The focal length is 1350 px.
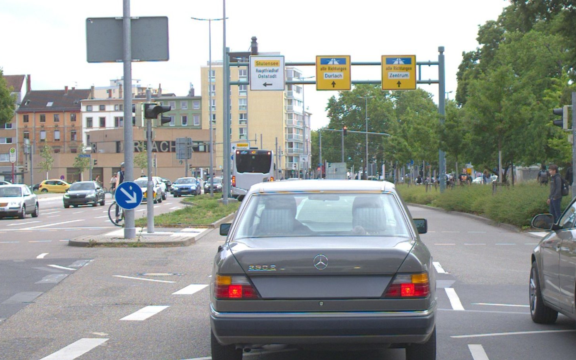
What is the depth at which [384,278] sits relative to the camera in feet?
29.0

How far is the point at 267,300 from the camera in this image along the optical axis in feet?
29.3

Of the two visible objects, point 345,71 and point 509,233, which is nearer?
point 509,233

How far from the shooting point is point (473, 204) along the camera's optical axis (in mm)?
50242

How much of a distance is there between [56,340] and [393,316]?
4.31 meters

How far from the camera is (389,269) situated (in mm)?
8896

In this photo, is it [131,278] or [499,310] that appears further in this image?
[131,278]

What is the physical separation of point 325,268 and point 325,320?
34cm

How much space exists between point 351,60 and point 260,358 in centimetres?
5637

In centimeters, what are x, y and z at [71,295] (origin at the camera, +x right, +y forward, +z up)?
(-257, 1604, -137)

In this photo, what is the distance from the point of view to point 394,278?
884 centimetres

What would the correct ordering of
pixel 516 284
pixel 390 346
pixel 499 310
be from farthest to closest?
1. pixel 516 284
2. pixel 499 310
3. pixel 390 346

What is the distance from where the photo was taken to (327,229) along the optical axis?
9.05m

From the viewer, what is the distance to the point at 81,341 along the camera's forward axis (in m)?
11.9

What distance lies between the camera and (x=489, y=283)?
733 inches

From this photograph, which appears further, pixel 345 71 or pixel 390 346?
pixel 345 71

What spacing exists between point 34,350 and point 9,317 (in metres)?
2.32

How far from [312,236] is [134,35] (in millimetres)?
18397

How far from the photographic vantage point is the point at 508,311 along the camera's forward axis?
14697 millimetres

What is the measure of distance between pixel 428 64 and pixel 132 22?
39598 mm

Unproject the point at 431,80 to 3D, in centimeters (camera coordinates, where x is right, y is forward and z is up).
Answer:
(711, 6678, 487)

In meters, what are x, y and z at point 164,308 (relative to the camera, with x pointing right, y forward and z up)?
(-1.34, 14.66, -1.39)

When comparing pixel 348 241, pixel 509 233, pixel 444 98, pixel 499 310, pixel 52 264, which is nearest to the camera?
pixel 348 241
